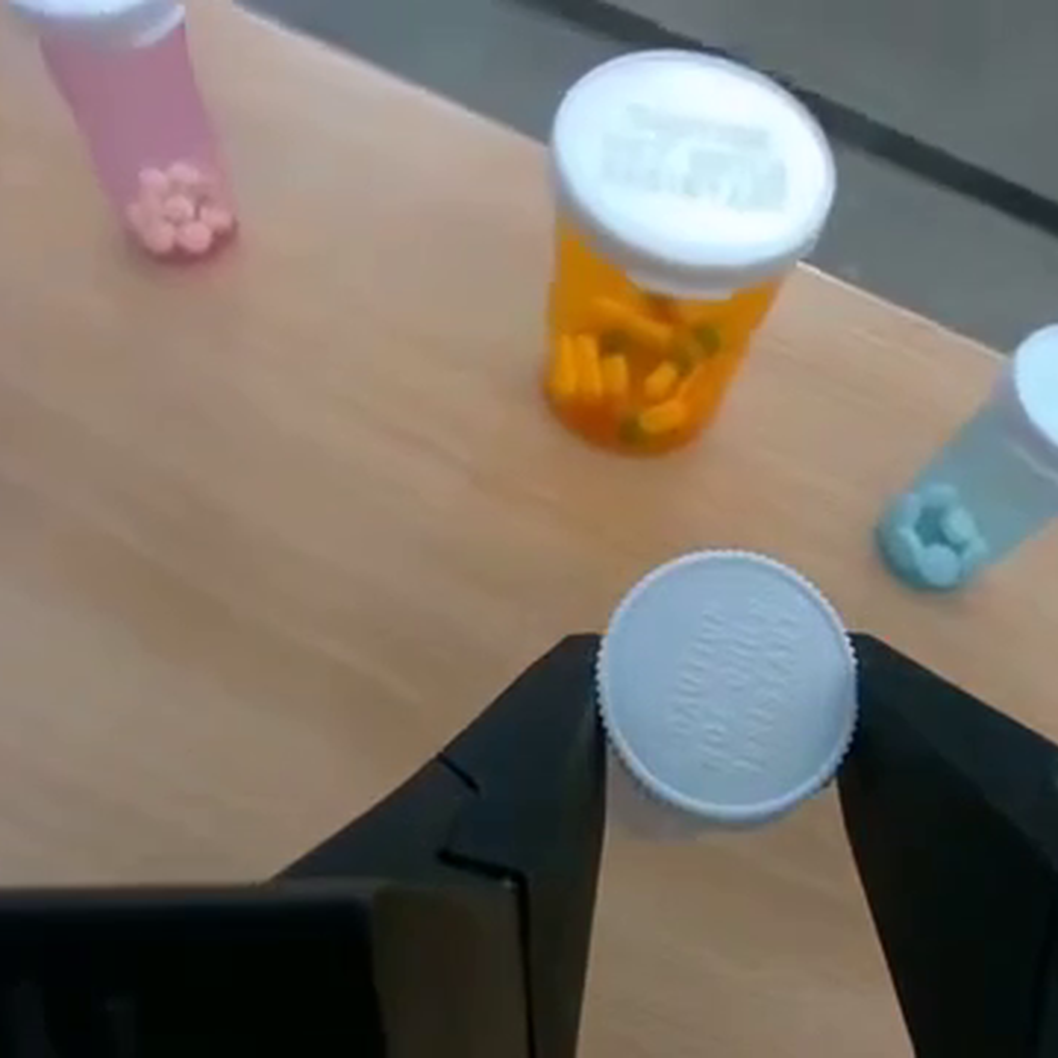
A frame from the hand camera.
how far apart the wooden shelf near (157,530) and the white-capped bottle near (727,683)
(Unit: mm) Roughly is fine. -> about 130 mm
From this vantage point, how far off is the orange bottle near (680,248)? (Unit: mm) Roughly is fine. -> about 139 mm
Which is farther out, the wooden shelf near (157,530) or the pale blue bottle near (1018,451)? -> the wooden shelf
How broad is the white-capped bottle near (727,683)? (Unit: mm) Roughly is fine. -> about 26 mm
